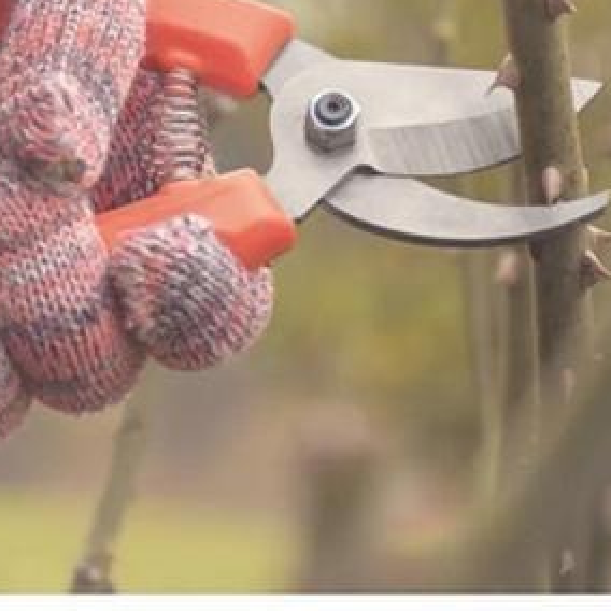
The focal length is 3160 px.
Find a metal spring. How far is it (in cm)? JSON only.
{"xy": [179, 130], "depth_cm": 66.7}
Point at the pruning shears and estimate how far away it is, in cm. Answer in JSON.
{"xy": [220, 52], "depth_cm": 66.9}
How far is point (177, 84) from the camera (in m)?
0.67
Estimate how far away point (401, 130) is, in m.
0.68
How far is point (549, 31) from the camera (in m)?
0.64
